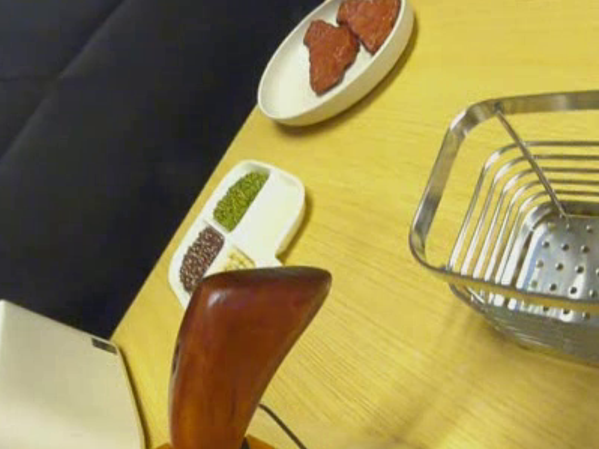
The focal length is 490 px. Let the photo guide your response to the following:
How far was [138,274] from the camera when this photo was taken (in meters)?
0.657

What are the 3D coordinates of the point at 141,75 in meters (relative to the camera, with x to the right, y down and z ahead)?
(-0.206, -0.231, 0.601)

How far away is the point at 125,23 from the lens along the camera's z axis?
57.2 cm

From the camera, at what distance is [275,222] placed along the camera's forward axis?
1.281 feet

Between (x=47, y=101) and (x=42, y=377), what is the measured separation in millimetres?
405

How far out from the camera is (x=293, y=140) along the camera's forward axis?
45.1cm

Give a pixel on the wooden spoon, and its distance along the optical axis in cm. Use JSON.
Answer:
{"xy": [233, 358], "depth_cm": 10.0}

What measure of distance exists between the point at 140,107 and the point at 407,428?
557 mm

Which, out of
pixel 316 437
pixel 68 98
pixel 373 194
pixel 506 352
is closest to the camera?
pixel 506 352

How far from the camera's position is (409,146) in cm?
32.9

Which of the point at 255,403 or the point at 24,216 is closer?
the point at 255,403

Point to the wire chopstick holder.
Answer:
[578, 230]

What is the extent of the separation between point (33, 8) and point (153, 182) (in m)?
0.325

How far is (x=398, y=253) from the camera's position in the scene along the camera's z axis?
29.1cm

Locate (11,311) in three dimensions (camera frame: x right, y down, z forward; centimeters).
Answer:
(-27.3, 9.7, 39.7)

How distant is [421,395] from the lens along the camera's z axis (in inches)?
8.96

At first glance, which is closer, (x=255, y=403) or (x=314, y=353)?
(x=255, y=403)

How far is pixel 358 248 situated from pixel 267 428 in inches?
5.78

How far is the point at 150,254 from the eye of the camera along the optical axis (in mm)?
661
